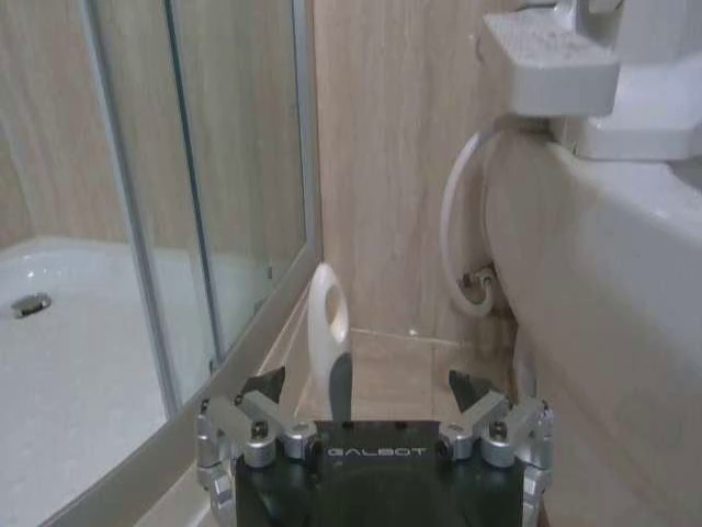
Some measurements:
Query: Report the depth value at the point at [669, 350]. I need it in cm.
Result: About 21.1 centimeters from the camera.
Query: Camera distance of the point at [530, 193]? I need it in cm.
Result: Maybe 37.0 centimeters.
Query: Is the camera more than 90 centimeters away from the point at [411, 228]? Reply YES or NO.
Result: NO
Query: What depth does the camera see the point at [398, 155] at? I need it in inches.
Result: Depth: 26.6 inches.
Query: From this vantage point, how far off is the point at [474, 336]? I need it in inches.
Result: The camera is 29.1 inches from the point at [474, 336].
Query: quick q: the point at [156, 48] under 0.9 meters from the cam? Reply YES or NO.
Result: YES
